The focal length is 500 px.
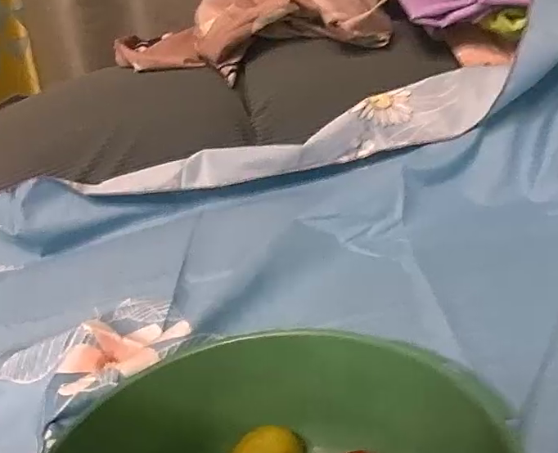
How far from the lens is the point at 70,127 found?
24.96 inches

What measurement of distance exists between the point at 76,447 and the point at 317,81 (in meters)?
0.517

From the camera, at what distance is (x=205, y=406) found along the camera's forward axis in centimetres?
24.7

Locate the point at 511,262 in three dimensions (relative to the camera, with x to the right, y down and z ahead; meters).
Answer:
(0.202, 0.025, 0.409)

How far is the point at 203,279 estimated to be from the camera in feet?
1.467

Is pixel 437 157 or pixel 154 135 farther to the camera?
pixel 154 135

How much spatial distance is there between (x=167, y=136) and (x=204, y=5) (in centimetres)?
19.8

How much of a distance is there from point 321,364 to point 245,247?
263 millimetres

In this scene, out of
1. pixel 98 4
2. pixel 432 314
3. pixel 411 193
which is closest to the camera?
pixel 432 314

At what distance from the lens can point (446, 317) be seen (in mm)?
350

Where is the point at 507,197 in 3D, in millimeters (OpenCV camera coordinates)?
(245, -42, 515)

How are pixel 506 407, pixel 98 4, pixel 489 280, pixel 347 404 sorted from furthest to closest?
pixel 98 4, pixel 489 280, pixel 506 407, pixel 347 404

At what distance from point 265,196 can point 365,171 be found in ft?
0.387

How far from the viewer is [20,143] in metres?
0.629

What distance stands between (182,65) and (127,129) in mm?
110

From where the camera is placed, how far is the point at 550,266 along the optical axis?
397 mm

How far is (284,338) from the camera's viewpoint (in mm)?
242

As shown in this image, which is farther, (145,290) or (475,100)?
(475,100)

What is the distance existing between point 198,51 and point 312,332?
1.680 feet

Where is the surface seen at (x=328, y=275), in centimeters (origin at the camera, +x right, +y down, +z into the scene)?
(4.2, 4.1, 42.3)

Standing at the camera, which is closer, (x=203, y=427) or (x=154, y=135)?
(x=203, y=427)

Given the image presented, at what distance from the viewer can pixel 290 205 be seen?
1.818ft

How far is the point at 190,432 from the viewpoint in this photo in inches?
9.66
